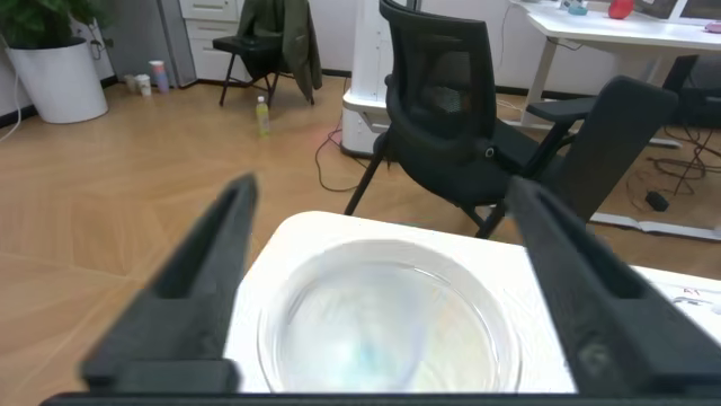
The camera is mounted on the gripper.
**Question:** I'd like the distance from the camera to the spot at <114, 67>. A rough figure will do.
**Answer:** 263cm

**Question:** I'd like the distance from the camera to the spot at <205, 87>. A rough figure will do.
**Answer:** 266cm

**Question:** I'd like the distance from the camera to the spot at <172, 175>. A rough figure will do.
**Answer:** 168cm

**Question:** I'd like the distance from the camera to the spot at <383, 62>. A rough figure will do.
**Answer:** 165cm

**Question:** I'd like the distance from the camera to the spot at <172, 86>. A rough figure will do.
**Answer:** 264cm

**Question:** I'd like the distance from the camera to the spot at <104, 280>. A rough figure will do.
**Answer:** 116cm

